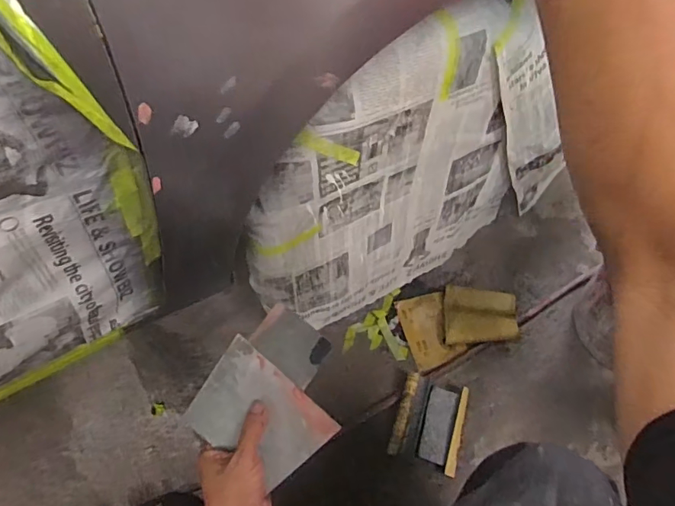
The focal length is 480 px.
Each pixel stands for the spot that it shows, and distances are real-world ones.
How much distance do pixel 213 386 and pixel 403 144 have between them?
38.9 centimetres

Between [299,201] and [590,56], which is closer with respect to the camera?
[590,56]

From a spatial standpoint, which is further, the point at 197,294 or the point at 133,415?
the point at 133,415

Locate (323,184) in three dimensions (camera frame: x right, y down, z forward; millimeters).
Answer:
(-18, -88, 609)

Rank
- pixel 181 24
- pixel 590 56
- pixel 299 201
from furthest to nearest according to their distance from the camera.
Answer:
pixel 299 201, pixel 181 24, pixel 590 56

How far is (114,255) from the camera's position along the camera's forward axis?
482 mm

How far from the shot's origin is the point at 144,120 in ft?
1.290

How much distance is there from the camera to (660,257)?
0.823 ft

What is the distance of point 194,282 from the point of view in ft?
2.085

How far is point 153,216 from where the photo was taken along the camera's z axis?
0.474 metres

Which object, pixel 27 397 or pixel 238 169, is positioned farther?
pixel 27 397

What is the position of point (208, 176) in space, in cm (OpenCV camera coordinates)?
(-16.5, -9.8, 61.3)

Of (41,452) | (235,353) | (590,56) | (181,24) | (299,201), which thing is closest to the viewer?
(590,56)

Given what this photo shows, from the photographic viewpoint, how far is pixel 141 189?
43.9 centimetres

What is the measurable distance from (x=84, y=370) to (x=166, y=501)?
480 millimetres

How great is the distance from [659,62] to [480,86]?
1.558 feet

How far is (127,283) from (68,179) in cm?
16.6

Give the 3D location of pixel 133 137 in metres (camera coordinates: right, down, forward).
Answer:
(-0.170, -0.096, 0.398)

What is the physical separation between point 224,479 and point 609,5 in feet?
1.442

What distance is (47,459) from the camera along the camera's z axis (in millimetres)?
784

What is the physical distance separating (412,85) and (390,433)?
1.868ft

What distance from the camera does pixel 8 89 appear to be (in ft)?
1.030

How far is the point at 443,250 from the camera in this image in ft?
3.144
